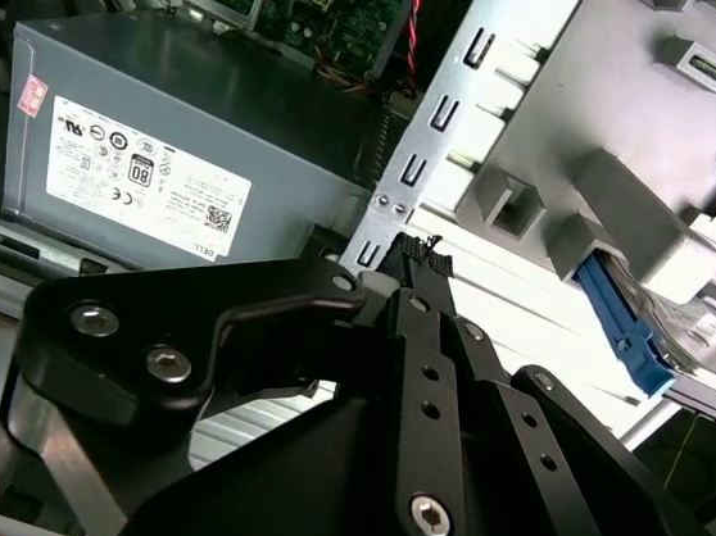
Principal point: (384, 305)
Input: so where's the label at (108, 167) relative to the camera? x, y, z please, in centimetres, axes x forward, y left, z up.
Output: (20.1, 11.0, 5.5)
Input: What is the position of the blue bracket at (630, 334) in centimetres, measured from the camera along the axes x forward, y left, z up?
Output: (26.8, -13.1, -1.5)
